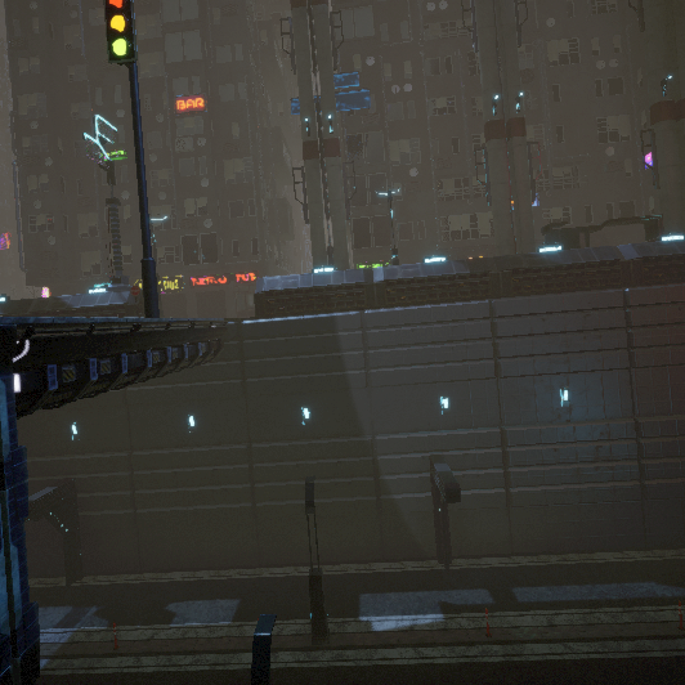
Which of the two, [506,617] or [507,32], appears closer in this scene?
[506,617]

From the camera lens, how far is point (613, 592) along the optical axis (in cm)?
1720

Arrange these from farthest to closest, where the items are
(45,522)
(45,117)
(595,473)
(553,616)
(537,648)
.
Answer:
(45,117) > (45,522) > (595,473) > (553,616) > (537,648)

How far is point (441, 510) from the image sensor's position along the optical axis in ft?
62.8

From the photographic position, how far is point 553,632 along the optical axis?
15.4 m

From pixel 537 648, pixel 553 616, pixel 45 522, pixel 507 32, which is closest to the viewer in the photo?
pixel 537 648

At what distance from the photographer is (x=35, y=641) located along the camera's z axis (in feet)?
26.5

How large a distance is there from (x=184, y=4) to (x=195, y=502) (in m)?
34.1

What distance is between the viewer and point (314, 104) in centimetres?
2368

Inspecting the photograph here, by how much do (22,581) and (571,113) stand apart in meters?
37.5

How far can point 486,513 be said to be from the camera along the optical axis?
792 inches

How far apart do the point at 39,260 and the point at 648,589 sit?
1593 inches

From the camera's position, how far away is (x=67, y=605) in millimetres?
18841

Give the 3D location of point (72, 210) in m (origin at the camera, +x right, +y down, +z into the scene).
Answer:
(-21.25, -10.47, 31.31)

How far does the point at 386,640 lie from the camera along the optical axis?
15.6m

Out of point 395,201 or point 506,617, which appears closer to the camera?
point 506,617

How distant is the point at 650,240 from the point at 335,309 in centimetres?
1772

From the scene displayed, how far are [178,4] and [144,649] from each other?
38935 mm

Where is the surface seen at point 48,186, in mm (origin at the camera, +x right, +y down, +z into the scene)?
(-22273, -11909, 29920)

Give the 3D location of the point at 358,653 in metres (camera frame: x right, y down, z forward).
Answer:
(0.54, 10.74, 15.14)

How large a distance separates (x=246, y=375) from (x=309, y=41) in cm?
2017

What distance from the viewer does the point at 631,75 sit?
2835 cm

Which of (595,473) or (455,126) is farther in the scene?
(455,126)
